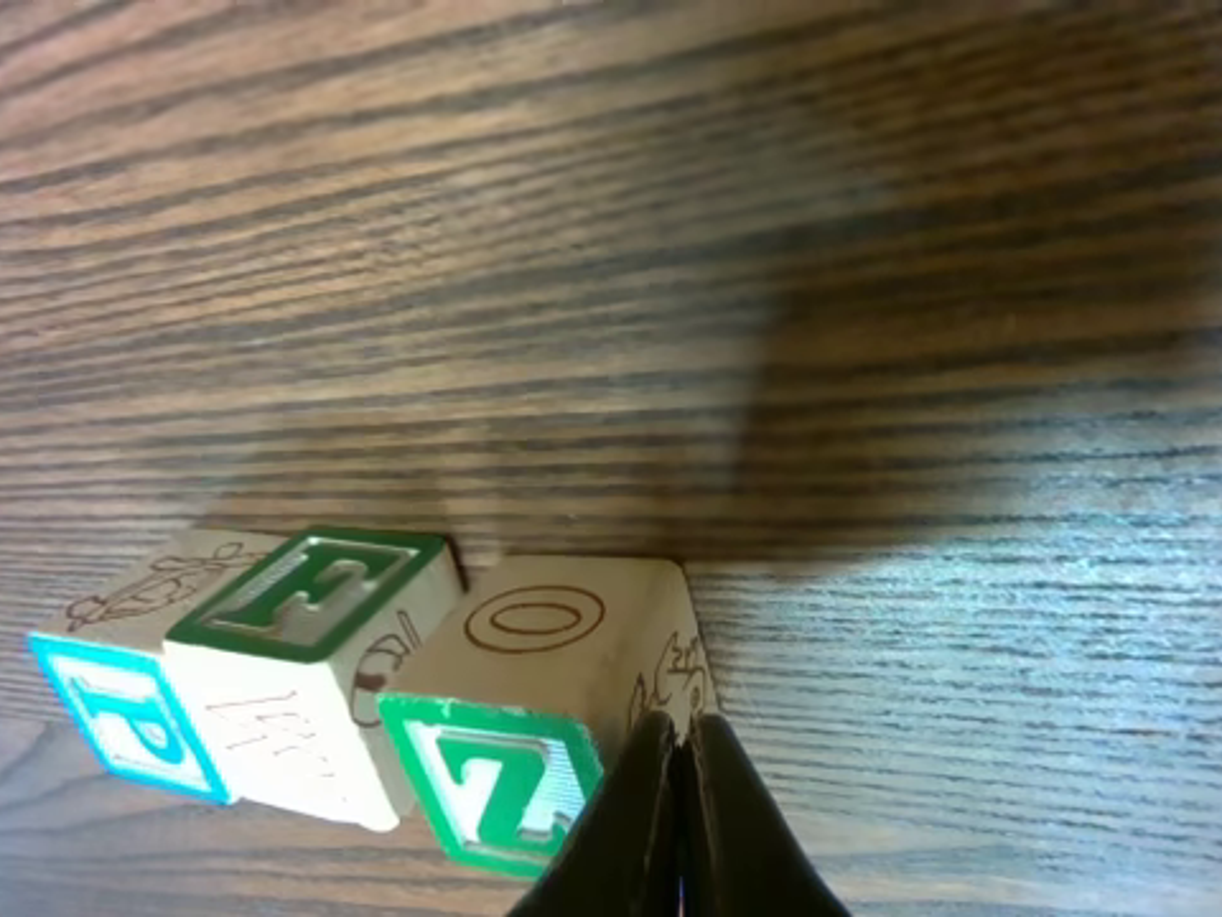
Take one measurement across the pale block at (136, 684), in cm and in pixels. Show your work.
Real size ~ 3.6 cm
Edges: (119, 775), (163, 547)
Size in the image = sqrt((163 - 119)**2 + (775 - 547)**2) = 232 px
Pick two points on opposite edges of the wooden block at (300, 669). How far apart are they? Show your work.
Real size ~ 4.0 cm
Edges: (270, 803), (333, 530)
Size in the image = sqrt((333 - 270)**2 + (803 - 530)**2) = 280 px
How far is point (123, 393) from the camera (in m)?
0.135
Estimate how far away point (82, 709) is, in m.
0.126
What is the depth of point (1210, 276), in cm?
7.5
